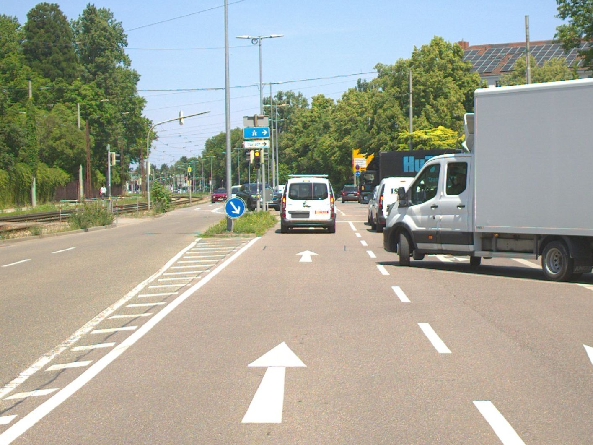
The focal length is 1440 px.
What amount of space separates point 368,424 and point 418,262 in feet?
59.8

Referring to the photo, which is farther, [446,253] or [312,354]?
[446,253]

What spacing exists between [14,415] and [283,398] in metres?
1.98

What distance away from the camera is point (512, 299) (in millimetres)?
20088

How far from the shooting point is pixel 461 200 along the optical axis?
26.5 meters

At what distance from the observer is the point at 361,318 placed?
55.7 feet

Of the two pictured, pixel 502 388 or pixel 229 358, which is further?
pixel 229 358

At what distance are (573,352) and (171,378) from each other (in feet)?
13.6

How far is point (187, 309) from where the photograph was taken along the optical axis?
1791cm

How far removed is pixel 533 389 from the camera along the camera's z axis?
11.1 metres

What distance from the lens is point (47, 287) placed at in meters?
22.3

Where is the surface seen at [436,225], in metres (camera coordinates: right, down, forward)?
(2.66, 0.05, 27.15)

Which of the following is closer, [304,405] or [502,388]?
[304,405]

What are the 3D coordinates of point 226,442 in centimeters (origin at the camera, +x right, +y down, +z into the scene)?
(-42, 131, 863)

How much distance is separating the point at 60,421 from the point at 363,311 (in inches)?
338

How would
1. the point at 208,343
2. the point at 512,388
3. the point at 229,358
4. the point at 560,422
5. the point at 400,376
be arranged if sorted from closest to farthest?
the point at 560,422 → the point at 512,388 → the point at 400,376 → the point at 229,358 → the point at 208,343

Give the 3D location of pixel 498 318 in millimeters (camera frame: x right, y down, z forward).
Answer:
(2445, 1148, 17319)

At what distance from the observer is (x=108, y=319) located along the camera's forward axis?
54.8 ft

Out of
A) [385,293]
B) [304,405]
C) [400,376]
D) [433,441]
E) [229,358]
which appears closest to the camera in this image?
[433,441]

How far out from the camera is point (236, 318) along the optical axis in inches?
660

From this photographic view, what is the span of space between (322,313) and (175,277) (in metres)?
6.92

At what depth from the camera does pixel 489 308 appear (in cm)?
1856

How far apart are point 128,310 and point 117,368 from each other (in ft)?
18.1
